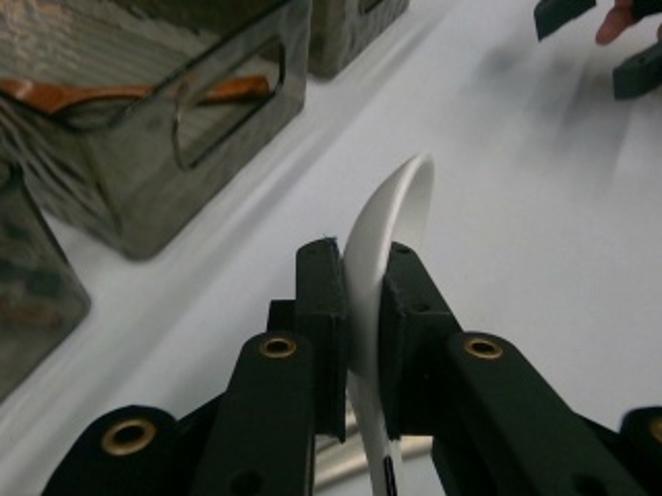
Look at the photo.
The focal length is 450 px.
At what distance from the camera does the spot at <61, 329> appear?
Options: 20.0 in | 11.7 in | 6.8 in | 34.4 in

6.8 in

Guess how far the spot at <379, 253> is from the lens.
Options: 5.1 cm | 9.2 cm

9.2 cm

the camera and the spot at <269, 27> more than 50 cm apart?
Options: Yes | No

No

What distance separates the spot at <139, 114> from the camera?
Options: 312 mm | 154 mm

154 mm

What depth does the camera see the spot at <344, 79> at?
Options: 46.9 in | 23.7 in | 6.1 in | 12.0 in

12.0 in

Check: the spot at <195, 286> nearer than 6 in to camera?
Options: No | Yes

No

